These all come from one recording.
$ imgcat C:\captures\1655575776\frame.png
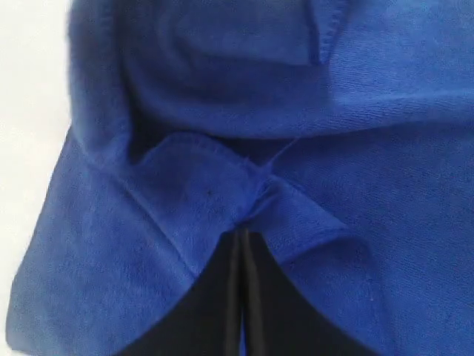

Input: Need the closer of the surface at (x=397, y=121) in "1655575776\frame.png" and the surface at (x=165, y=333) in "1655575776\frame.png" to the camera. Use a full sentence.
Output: From the camera's viewpoint, the closer of the surface at (x=397, y=121) in "1655575776\frame.png" and the surface at (x=165, y=333) in "1655575776\frame.png" is the surface at (x=165, y=333) in "1655575776\frame.png".
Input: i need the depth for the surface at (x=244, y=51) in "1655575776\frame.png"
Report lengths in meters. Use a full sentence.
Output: The surface at (x=244, y=51) in "1655575776\frame.png" appears at a camera distance of 0.200 m.
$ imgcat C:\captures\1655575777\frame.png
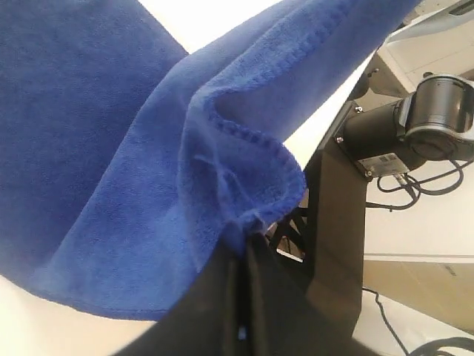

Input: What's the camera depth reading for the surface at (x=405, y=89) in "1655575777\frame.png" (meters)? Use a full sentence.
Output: The surface at (x=405, y=89) in "1655575777\frame.png" sits 1.276 m from the camera.
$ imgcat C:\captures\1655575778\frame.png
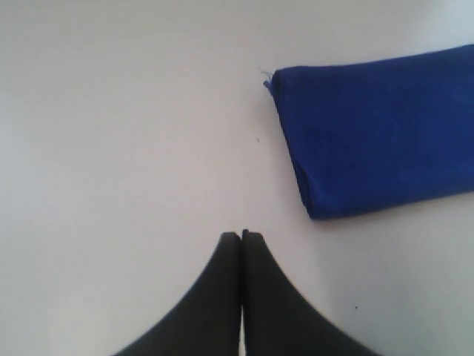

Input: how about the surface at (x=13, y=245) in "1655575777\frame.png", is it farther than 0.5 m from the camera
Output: No.
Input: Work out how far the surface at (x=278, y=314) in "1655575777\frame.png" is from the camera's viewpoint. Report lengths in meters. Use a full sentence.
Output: Measured from the camera, the surface at (x=278, y=314) in "1655575777\frame.png" is 0.072 m away.
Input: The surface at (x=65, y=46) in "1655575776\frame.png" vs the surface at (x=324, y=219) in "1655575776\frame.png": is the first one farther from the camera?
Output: Yes.
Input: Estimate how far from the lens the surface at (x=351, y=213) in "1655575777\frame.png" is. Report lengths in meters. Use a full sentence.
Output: Measured from the camera, the surface at (x=351, y=213) in "1655575777\frame.png" is 0.521 m away.
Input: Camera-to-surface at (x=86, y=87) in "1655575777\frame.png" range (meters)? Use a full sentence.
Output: The camera depth at the surface at (x=86, y=87) in "1655575777\frame.png" is 0.348 m.
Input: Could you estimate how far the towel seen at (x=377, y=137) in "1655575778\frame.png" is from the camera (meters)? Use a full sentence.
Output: The towel seen at (x=377, y=137) in "1655575778\frame.png" appears at a camera distance of 0.385 m.
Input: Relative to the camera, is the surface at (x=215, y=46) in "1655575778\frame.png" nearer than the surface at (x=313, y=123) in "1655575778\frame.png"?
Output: No.
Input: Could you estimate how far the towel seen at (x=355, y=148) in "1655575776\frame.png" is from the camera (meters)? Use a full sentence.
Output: The towel seen at (x=355, y=148) in "1655575776\frame.png" appears at a camera distance of 0.191 m.
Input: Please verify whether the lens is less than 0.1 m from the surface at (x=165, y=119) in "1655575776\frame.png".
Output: No.
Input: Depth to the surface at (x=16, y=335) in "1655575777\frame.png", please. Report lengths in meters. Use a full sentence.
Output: Along the camera's viewing axis, the surface at (x=16, y=335) in "1655575777\frame.png" is 0.289 m out.
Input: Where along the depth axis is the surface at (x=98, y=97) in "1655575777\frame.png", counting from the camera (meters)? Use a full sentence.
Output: The depth of the surface at (x=98, y=97) in "1655575777\frame.png" is 0.354 m.
